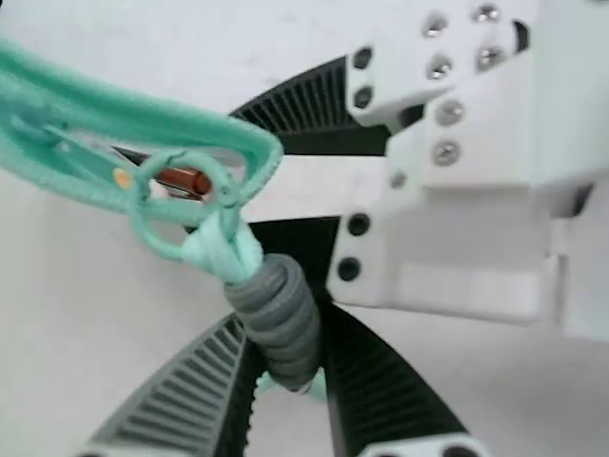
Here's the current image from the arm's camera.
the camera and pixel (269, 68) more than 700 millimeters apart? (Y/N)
N
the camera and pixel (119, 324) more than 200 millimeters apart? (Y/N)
Y
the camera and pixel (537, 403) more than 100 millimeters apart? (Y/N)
Y
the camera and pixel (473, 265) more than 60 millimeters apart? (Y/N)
Y
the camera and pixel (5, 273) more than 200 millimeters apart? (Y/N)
Y
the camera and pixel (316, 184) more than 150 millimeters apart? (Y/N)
Y
